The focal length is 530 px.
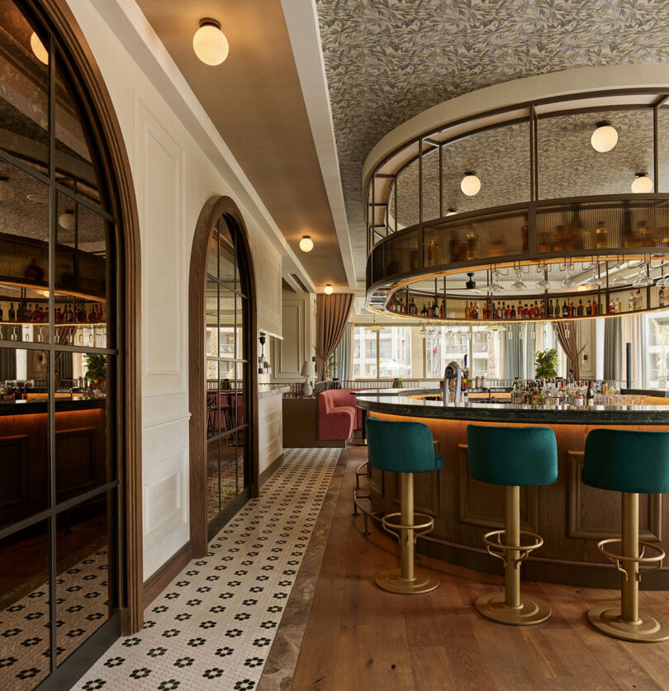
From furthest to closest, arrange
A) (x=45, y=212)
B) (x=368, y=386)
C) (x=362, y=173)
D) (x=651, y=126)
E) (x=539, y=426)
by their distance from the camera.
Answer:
(x=368, y=386) > (x=362, y=173) > (x=651, y=126) > (x=539, y=426) > (x=45, y=212)

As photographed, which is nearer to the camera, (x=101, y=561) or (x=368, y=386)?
(x=101, y=561)

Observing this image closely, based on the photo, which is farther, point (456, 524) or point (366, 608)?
point (456, 524)

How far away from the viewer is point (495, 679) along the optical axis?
7.56 feet

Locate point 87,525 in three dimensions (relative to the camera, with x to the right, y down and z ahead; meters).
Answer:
(-1.14, 0.83, 2.47)

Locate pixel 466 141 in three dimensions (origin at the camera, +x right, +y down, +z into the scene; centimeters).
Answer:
(115, -178, 467)

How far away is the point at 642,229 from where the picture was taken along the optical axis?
3.47 m

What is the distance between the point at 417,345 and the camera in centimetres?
1428

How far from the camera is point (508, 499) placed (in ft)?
9.96

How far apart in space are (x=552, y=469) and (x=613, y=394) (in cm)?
350

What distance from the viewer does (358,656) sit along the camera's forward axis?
2.50 meters

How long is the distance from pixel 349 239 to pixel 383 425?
436 cm

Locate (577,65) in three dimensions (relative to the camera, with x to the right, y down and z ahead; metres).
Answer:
(1.62, -1.86, 3.55)

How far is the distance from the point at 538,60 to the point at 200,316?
288 cm

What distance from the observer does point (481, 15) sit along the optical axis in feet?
9.94

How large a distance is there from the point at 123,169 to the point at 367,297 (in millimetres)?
3091

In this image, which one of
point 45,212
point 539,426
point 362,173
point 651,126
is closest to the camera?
point 45,212

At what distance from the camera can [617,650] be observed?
256cm

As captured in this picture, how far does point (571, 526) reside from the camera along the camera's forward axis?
3.36 metres

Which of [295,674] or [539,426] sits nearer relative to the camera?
[295,674]

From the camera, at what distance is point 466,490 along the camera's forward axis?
3.69m

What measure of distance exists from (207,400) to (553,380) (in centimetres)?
447

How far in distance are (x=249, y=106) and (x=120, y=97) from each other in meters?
1.10
